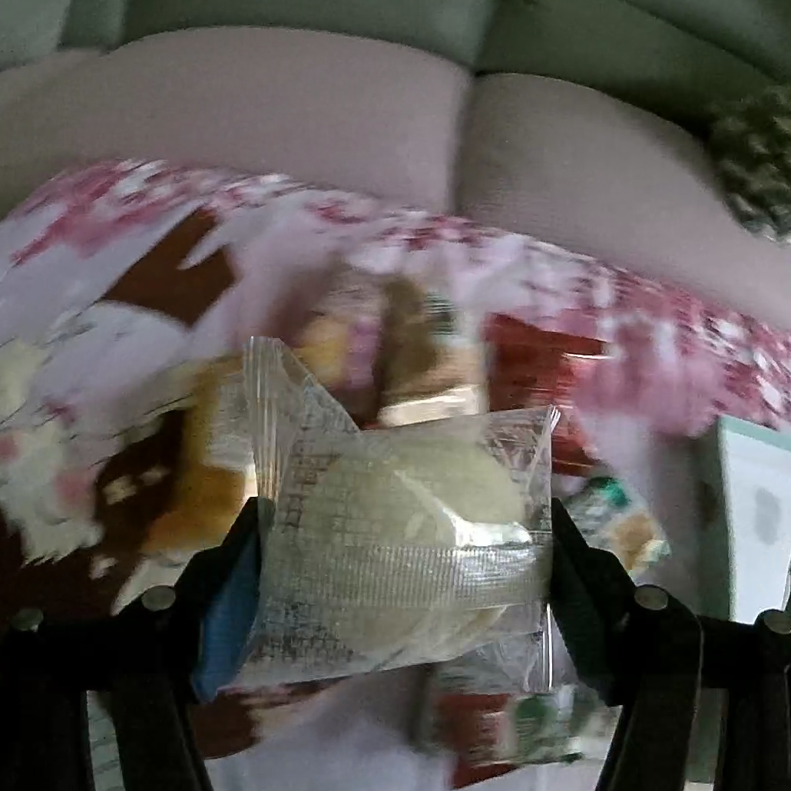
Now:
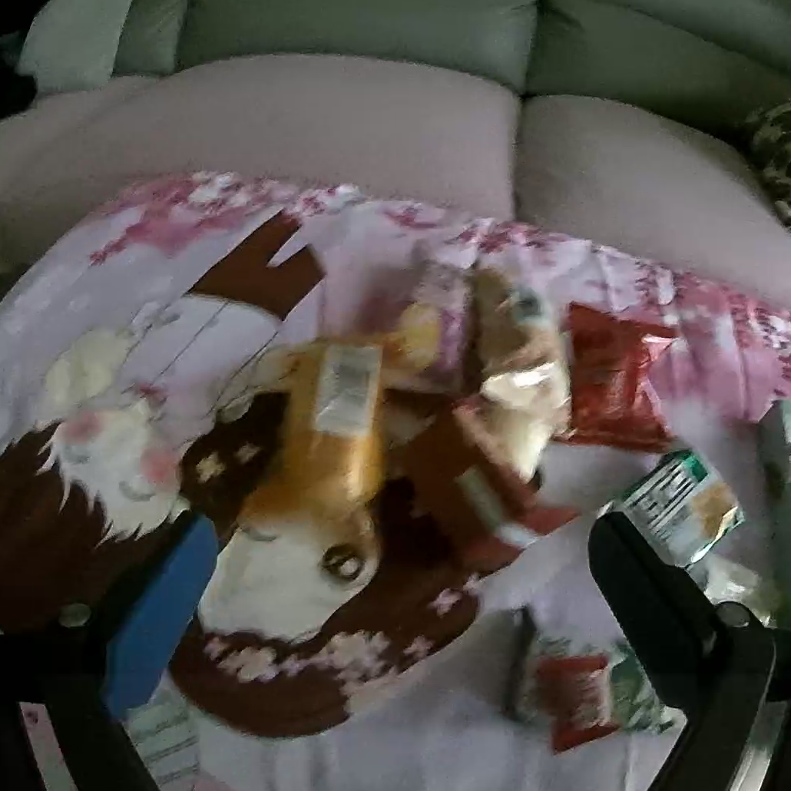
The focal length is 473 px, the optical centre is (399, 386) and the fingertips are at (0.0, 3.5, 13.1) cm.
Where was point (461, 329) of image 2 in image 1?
[371, 343]
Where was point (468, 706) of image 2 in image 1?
[375, 734]
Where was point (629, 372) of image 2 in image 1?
[550, 390]
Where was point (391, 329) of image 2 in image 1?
[297, 344]
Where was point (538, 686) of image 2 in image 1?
[439, 720]
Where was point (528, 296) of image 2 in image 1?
[442, 309]
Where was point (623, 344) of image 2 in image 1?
[547, 360]
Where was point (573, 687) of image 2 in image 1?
[472, 725]
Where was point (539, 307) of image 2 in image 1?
[454, 321]
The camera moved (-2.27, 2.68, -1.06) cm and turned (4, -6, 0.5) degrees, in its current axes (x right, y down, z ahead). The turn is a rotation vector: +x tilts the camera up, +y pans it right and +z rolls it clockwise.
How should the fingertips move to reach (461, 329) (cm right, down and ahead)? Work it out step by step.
Match in image 1: (371, 343)
Lens distortion: small
Without the rotation = (371, 343) rotated by (-4, 6, -0.5) degrees = (420, 376)
Parallax in y = 376 - 329 = 47 px
Pixels from centre = 376 - 386 = -10 px
Depth = (focal length * move down - pixels from centre * move ahead) / parallax = (473 * 2.68 - (-10) * (-1.06)) / 47 = (1267.64 - 10.6) / 47 = 1257.04 / 47 = 26.7 cm
Right of the camera = (x - centre x) * depth / focal length = (461 - 399) * 26.7 / 473 = 3.5 cm
Down from the camera = (y - centre y) * depth / focal length = (329 - 386) * 26.7 / 473 = -3.2 cm
Offset = (right, down, depth) - fingertips = (3.5, -3.2, 26.7) - (0.0, 3.5, 13.1) = (3.5, -6.7, 13.6) cm
Between the fingers? no
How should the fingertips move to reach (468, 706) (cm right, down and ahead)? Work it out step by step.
Match in image 1: (375, 734)
Lens distortion: too large to triangulate
Depth: about 16.5 cm
Right of the camera: about 2.9 cm
Down from the camera: about 13.6 cm
Offset = (right, down, depth) - fingertips = (2.9, 13.6, 16.5) - (0.0, 3.5, 13.1) = (2.9, 10.1, 3.4) cm
Between the fingers? no
